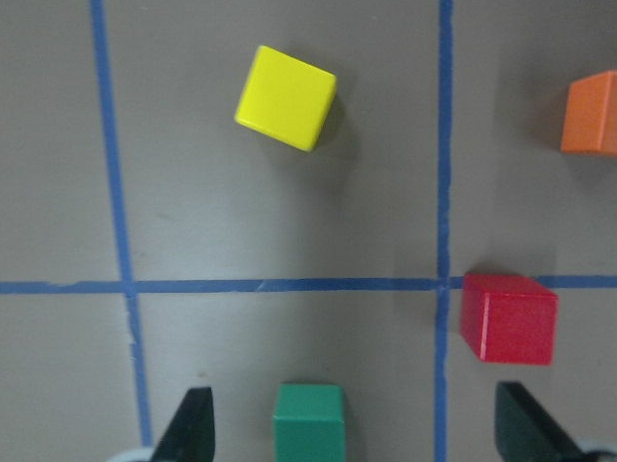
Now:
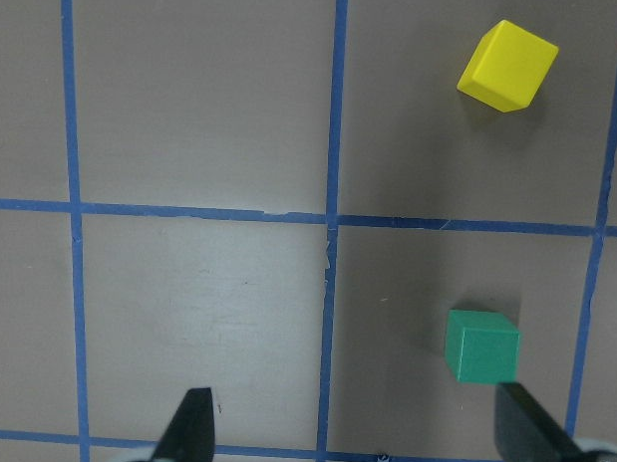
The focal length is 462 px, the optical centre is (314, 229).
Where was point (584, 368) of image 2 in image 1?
[446, 444]
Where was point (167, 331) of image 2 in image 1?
out of view
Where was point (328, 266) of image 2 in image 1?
[132, 341]
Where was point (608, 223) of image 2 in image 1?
[452, 273]
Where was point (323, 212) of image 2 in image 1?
[118, 279]
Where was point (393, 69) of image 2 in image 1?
[176, 108]
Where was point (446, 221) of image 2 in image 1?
[261, 281]
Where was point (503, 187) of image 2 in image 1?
[323, 238]
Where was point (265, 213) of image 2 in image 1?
[51, 284]
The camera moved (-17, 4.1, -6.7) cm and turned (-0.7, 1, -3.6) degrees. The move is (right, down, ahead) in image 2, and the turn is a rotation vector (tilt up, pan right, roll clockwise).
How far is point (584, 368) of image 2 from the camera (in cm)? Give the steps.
Same point in image 1: (446, 444)
Lens distortion: small
With the camera's turn undone = (446, 444) rotated by (0.7, -1, 3.6) degrees = (423, 444)
Parallax in x = 423 - 584 = -161 px
Pixels from centre = 423 - 314 = 109 px
Depth = (focal length · move right - pixels from centre · move ahead) / parallax = (462 · (-17) - 109 · (-6.7)) / (-161) = (-7854 - (-730.3)) / (-161) = -7123.7 / (-161) = 44.2 cm
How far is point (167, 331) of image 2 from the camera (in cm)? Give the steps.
Same point in image 1: out of view, so can't triangulate
Depth ≈ 44.7 cm
